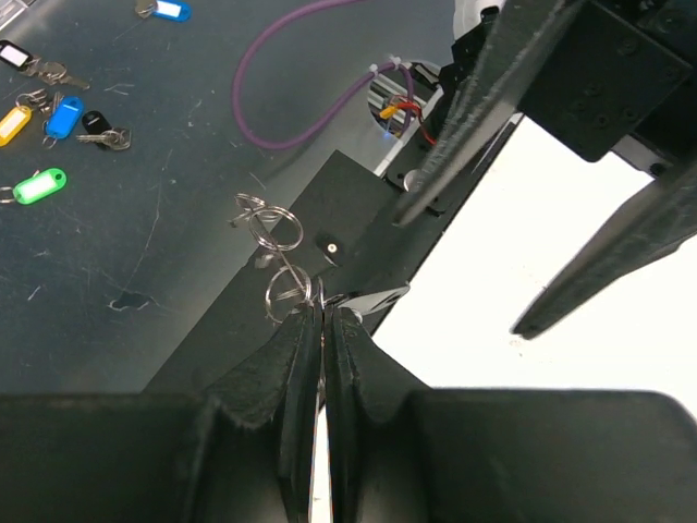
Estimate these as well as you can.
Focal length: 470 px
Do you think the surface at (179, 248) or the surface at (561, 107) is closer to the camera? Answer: the surface at (561, 107)
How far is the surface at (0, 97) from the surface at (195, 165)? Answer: roughly 219 millimetres
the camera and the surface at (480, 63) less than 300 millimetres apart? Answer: yes
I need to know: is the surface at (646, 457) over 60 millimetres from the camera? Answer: no
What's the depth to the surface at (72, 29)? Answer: roughly 492 millimetres
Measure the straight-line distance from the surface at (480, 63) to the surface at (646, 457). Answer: roughly 128 millimetres
